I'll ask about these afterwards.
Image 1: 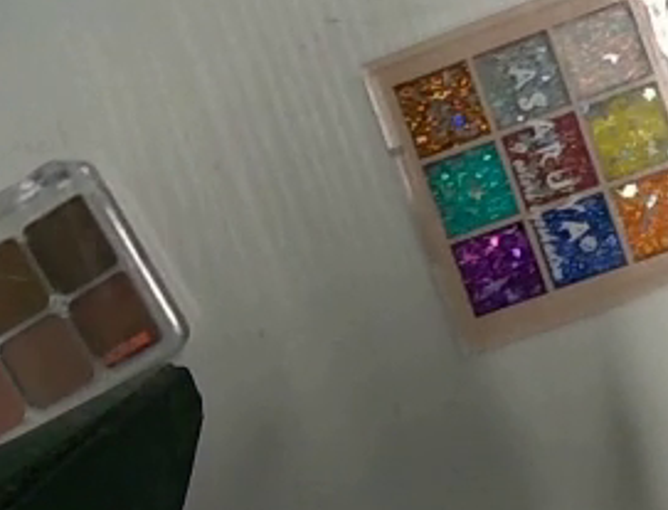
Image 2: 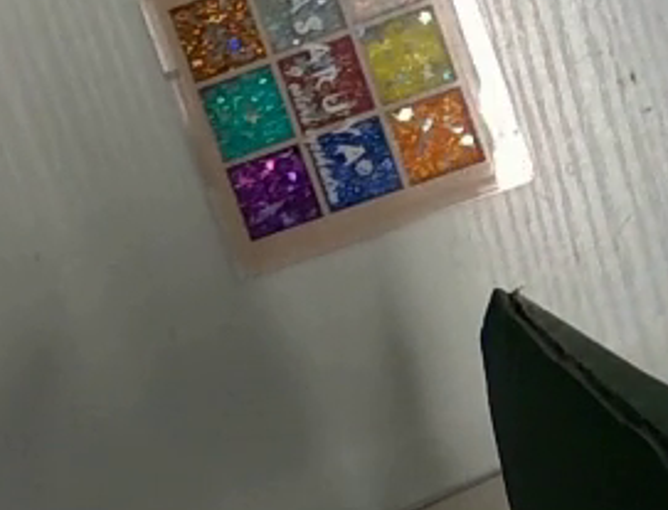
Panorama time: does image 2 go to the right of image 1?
yes

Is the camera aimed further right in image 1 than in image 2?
no

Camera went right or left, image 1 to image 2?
right

